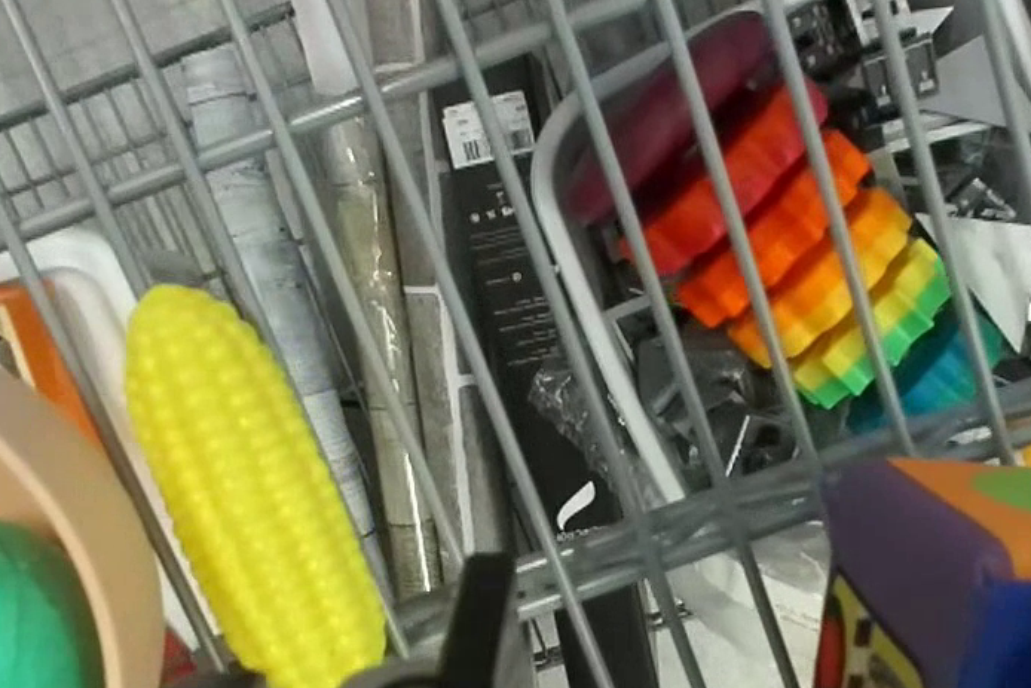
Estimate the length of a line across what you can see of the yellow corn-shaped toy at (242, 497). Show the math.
Real size ~ 3.1 cm
Endpoints: (174, 528), (326, 460)
Apparent size = sqrt((326 - 174)**2 + (528 - 460)**2) = 167 px
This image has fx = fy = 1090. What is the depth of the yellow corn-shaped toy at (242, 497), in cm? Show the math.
Depth = focal length * real size / apparent size = 1090 * 3.1 / 167 = 20.2 cm
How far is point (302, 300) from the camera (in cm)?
76.3
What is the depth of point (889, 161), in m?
0.656
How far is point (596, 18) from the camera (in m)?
0.217
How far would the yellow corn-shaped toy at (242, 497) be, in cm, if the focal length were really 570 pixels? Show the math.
Depth = focal length * real size / apparent size = 570 * 3.1 / 167 = 10.6 cm
